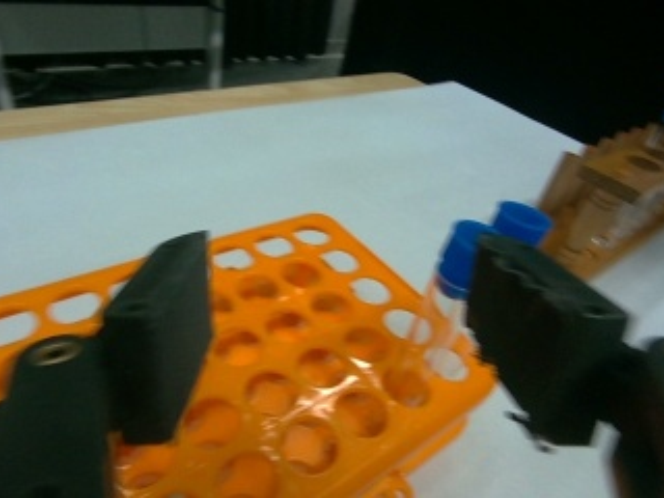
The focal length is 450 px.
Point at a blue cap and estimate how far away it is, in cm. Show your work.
Position in the image: (523, 223)
Endpoints: (498, 213), (546, 231)
Span in pixels = sqrt((546 - 498)^2 + (231 - 213)^2) = 51 px
Real span ≈ 1.5 cm
Distance = focal length * real span / span in pixels = 450 * 1.5 / 51 = 13.2 cm
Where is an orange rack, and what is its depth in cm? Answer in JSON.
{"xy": [297, 430], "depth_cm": 14.9}
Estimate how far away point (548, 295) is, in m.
0.072
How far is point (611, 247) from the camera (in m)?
0.331
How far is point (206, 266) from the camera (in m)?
0.095
